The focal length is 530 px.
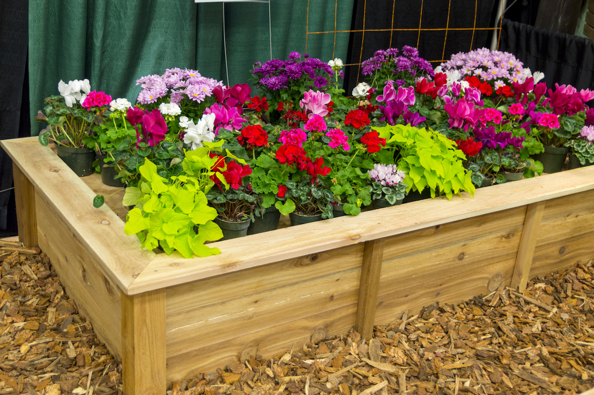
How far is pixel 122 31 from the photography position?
261 cm

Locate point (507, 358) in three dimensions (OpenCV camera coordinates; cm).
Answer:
(74, 56, 187)

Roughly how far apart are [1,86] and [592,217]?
2.72 m

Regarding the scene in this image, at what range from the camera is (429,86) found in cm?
222

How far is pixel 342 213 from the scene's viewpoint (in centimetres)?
181

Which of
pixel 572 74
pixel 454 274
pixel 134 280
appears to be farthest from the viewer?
pixel 572 74

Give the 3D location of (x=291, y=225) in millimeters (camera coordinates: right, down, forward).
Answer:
(-19, 96, 1820)

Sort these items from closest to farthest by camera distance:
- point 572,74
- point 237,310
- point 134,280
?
point 134,280, point 237,310, point 572,74

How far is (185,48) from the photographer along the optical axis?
277 centimetres

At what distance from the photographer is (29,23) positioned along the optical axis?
2357 millimetres

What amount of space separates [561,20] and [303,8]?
1839 millimetres

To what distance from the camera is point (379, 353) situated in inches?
71.7

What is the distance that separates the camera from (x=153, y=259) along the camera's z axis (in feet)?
4.74

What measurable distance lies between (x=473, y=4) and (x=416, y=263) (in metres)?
2.43

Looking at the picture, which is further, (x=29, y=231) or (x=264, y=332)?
(x=29, y=231)

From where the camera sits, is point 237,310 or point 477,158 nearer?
point 237,310

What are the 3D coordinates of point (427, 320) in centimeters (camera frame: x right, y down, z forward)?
(49, 46, 201)

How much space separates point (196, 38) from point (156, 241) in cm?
170

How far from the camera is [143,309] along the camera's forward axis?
138cm

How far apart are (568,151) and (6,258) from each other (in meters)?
2.46

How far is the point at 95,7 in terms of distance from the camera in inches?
98.0

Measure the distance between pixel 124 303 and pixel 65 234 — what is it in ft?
2.03

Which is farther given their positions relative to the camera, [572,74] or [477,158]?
[572,74]
